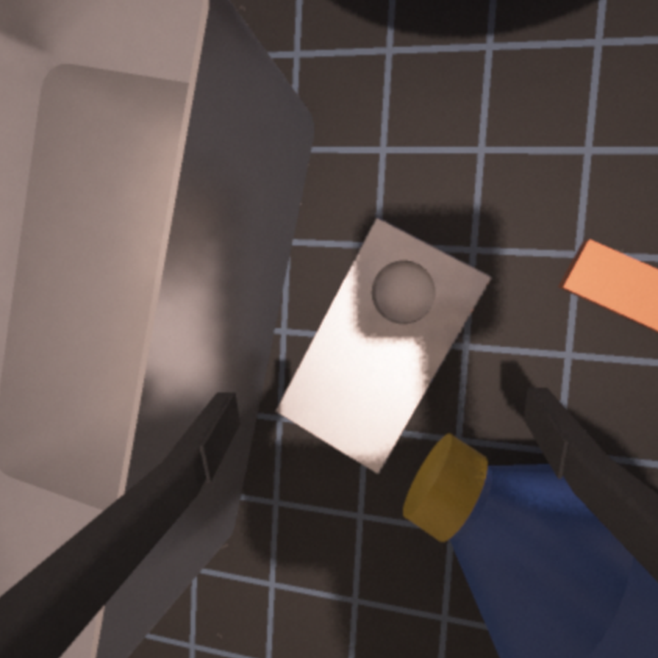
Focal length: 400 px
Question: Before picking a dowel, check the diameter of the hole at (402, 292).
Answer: 24 mm

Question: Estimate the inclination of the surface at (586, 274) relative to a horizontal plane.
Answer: 0°

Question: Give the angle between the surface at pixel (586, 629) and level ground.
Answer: 34°

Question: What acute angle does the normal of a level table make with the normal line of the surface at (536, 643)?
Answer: 39°

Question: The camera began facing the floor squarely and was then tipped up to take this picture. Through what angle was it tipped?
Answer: 16°

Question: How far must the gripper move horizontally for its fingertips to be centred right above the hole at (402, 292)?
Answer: 32 mm

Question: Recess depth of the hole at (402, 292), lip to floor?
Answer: 10 mm

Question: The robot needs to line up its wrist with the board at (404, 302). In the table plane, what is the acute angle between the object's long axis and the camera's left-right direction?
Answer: 62°

